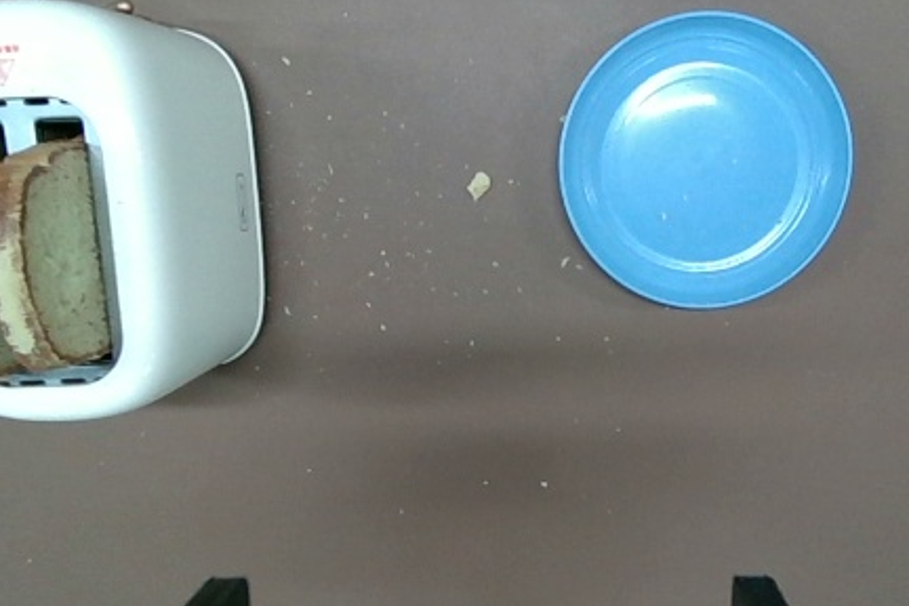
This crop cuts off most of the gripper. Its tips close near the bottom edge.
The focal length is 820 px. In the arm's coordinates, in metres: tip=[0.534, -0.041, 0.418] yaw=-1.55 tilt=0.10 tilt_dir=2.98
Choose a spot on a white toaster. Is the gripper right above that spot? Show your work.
White toaster: at (184, 236)
Where the gripper would land: (541, 265)
Offset right in the picture ≈ -0.193 m
Offset up in the picture ≈ 0.041 m
Picture right, in the arm's axes = (cos(yaw), sin(yaw)) = (cos(-1.55), sin(-1.55)) = (0.021, -1.000)
Picture up, in the arm's axes = (-sin(yaw), cos(yaw)) = (1.000, 0.021)
Move = offset right × picture right + offset up × picture up = -0.193 × (0.021, -1.000) + 0.041 × (1.000, 0.021) = (0.037, 0.194) m
Target = tip + move = (0.534, -0.041) + (0.037, 0.194) = (0.571, 0.153) m
Length of the move = √(0.037² + 0.194²) = 0.197 m
Lined up (within 0.02 m)? 0.197 ≥ 0.02, so no
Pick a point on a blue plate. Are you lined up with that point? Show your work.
Blue plate: at (710, 160)
Where the gripper would land: (541, 265)
Offset right in the picture ≈ 0.118 m
Offset up in the picture ≈ 0.072 m
Picture right, in the arm's axes = (cos(yaw), sin(yaw)) = (cos(-1.55), sin(-1.55)) = (0.021, -1.000)
Picture up, in the arm's axes = (-sin(yaw), cos(yaw)) = (1.000, 0.021)
Move = offset right × picture right + offset up × picture up = 0.118 × (0.021, -1.000) + 0.072 × (1.000, 0.021) = (0.074, -0.116) m
Target = tip + move = (0.534, -0.041) + (0.074, -0.116) = (0.608, -0.157) m
Length of the move = √(0.074² + (-0.116)²) = 0.138 m
Lined up (within 0.02 m)? 0.138 ≥ 0.02, so no
